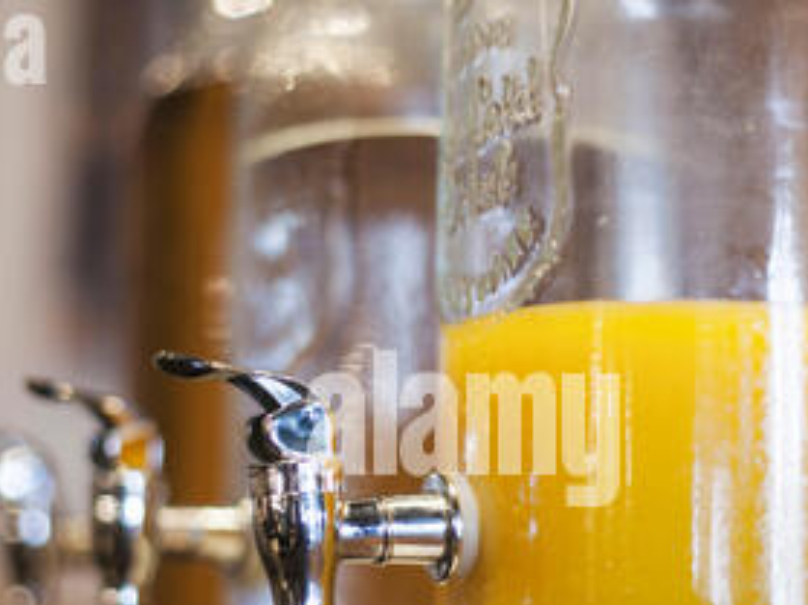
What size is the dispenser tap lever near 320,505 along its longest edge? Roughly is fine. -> 10 cm
